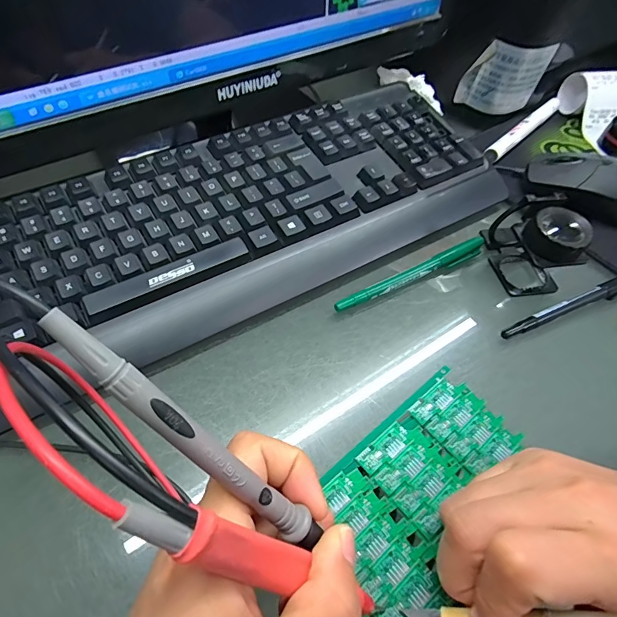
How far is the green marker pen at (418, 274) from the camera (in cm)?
30.7
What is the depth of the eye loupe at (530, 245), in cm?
29.6
